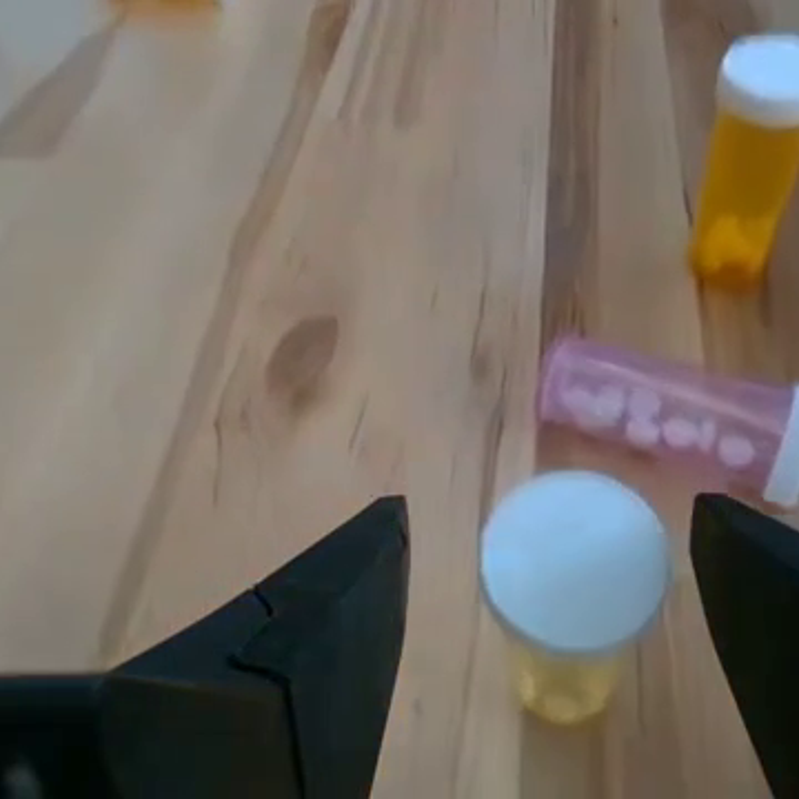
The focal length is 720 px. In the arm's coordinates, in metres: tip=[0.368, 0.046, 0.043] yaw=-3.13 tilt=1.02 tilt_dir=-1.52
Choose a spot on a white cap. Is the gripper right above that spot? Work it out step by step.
White cap: pixel (575, 562)
Where the gripper would land: (563, 522)
Error right in the image ≈ 0.001 m
Error up in the image ≈ -0.009 m
Image right, in the arm's axes = (cos(yaw), sin(yaw)) = (cos(-3.13), sin(-3.13)) = (-1.000, -0.012)
Image up, in the arm's axes = (-sin(yaw), cos(yaw)) = (0.012, -1.000)
Move = error right × image right + error up × image up = 0.001 × (-1.000, -0.012) + (-0.009) × (0.012, -1.000) = (-0.001, 0.009) m
Target = tip + move = (0.368, 0.046) + (-0.001, 0.009) = (0.367, 0.055) m
Distance to move = √((-0.001)² + 0.009²) = 0.009 m
Lined up (within 0.02 m)? 0.009 < 0.02, so yes
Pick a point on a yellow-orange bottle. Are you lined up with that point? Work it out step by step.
Yellow-orange bottle: pixel (777, 87)
Where the gripper would land: (563, 522)
Error right in the image ≈ 0.052 m
Error up in the image ≈ 0.098 m
Image right, in the arm's axes = (cos(yaw), sin(yaw)) = (cos(-3.13), sin(-3.13)) = (-1.000, -0.012)
Image up, in the arm's axes = (-sin(yaw), cos(yaw)) = (0.012, -1.000)
Move = error right × image right + error up × image up = 0.052 × (-1.000, -0.012) + 0.098 × (0.012, -1.000) = (-0.051, -0.099) m
Target = tip + move = (0.368, 0.046) + (-0.051, -0.099) = (0.317, -0.053) m
Distance to move = √((-0.051)² + (-0.099)²) = 0.111 m
Lined up (within 0.02 m)? 0.111 ≥ 0.02, so no
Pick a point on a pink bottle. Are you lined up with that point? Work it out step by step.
Pink bottle: pixel (729, 425)
Where the gripper would land: (563, 522)
Error right in the image ≈ 0.043 m
Error up in the image ≈ 0.049 m
Image right, in the arm's axes = (cos(yaw), sin(yaw)) = (cos(-3.13), sin(-3.13)) = (-1.000, -0.012)
Image up, in the arm's axes = (-sin(yaw), cos(yaw)) = (0.012, -1.000)
Move = error right × image right + error up × image up = 0.043 × (-1.000, -0.012) + 0.049 × (0.012, -1.000) = (-0.042, -0.050) m
Target = tip + move = (0.368, 0.046) + (-0.042, -0.050) = (0.326, -0.004) m
Distance to move = √((-0.042)² + (-0.050)²) = 0.065 m
Lined up (within 0.02 m)? 0.065 ≥ 0.02, so no
